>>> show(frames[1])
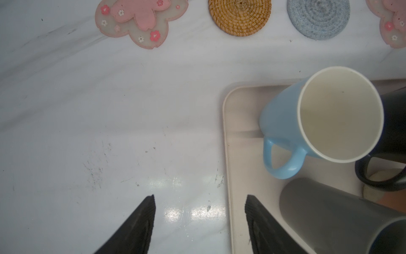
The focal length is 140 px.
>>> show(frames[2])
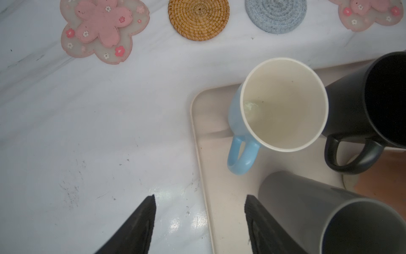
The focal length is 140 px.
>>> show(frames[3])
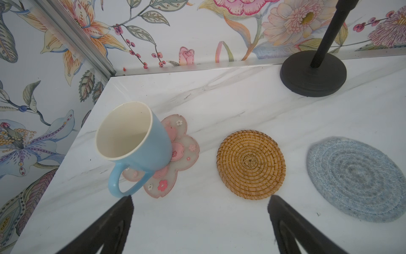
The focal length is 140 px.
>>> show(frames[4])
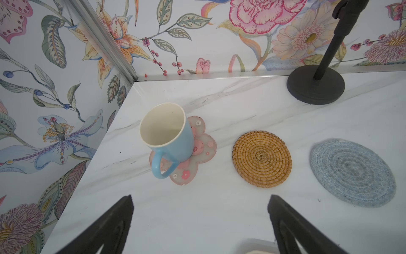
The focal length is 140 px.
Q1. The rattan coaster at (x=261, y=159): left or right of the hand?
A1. right

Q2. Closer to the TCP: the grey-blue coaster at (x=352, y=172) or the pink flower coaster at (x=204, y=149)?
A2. the pink flower coaster

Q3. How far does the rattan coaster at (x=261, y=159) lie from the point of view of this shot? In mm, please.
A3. about 276 mm

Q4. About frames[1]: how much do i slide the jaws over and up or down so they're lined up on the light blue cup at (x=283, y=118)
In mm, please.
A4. 89 mm to the right; 25 mm up

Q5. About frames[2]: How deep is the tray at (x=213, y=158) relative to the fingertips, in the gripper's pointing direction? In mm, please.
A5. about 117 mm

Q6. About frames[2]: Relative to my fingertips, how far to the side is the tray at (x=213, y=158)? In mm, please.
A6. 22 mm to the right

